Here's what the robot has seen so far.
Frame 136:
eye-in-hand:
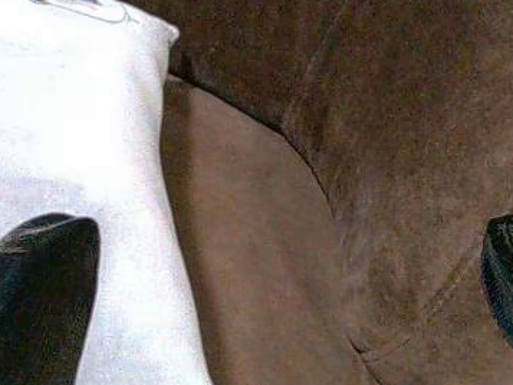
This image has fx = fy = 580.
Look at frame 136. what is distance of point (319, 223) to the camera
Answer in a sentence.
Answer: I'd say 550 millimetres.
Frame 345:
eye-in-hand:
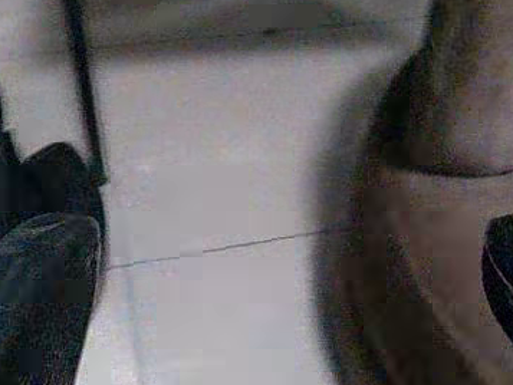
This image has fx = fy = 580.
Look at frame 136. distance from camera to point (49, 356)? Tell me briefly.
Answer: 80 millimetres.
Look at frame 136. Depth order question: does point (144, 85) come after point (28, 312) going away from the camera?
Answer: Yes.
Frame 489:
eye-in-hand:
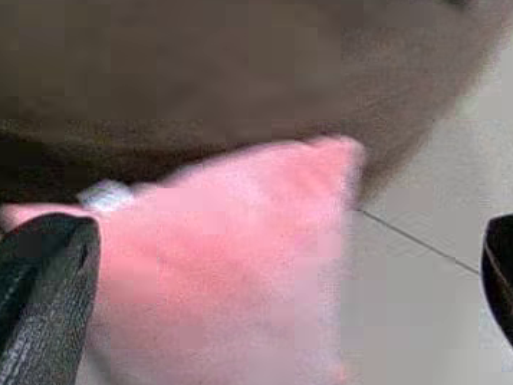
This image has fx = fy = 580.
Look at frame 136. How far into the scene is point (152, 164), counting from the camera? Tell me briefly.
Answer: Depth: 403 millimetres.
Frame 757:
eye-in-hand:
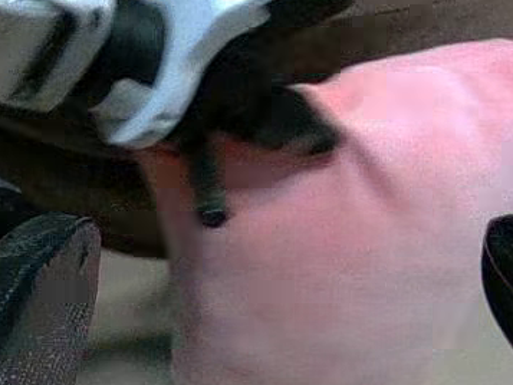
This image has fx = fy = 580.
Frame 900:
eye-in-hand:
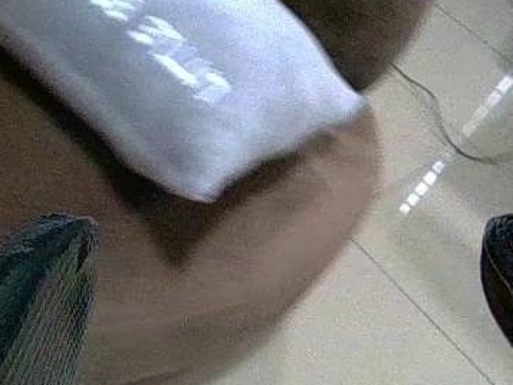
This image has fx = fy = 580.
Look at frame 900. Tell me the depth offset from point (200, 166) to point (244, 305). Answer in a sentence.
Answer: Depth difference is 156 millimetres.
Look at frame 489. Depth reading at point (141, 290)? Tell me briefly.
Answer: 441 millimetres, roughly.
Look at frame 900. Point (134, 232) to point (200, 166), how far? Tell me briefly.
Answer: Roughly 124 millimetres in a straight line.
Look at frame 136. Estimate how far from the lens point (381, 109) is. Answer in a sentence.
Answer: Point (381, 109) sits about 444 millimetres away.
